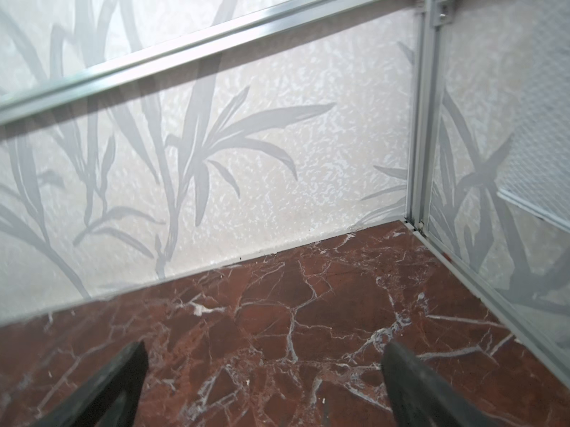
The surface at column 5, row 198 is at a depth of 42.6 centimeters.
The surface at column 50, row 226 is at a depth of 46.7 centimeters.
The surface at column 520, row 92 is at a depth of 32.0 centimeters.
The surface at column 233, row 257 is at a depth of 57.0 centimeters.
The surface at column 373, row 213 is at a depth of 57.1 centimeters.
